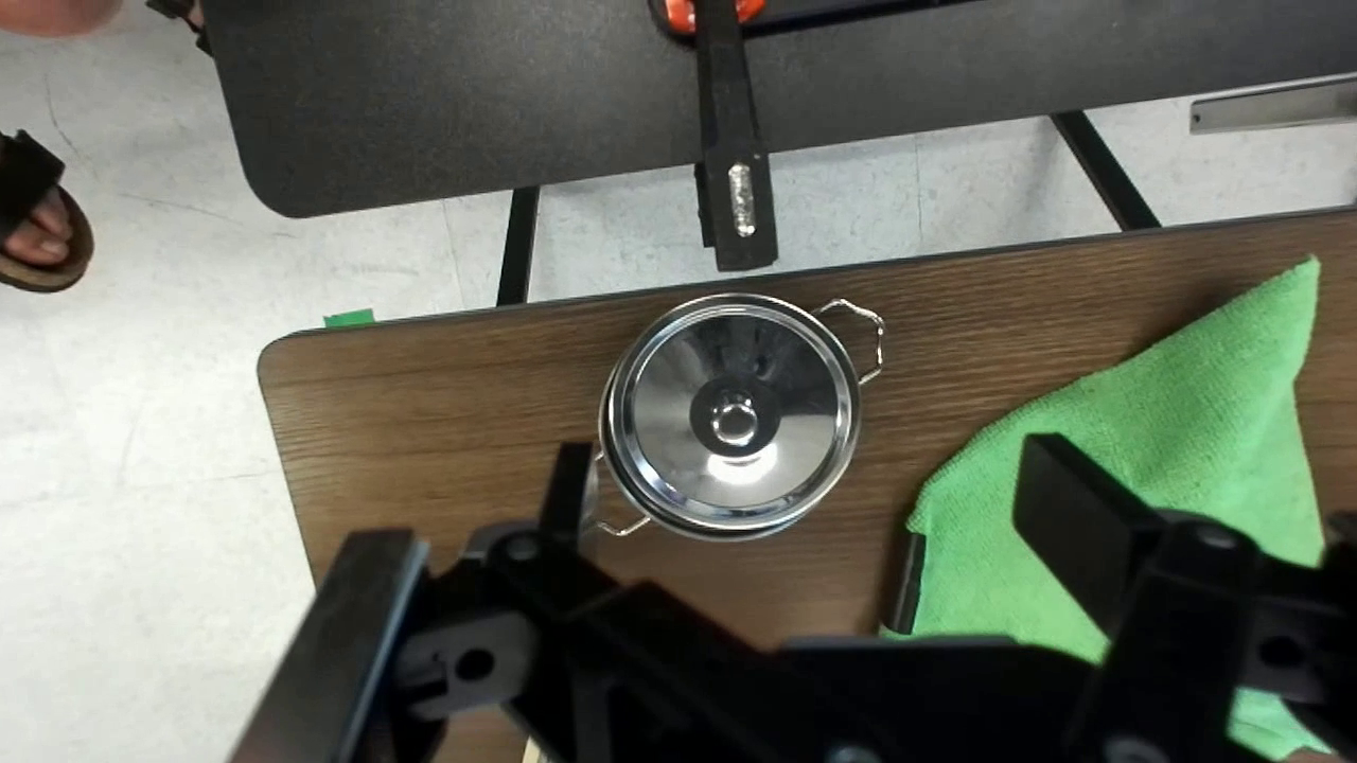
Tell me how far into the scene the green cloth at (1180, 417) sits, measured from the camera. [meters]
0.285 m.
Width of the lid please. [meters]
0.091 m.
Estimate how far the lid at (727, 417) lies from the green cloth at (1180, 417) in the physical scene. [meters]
0.166 m.
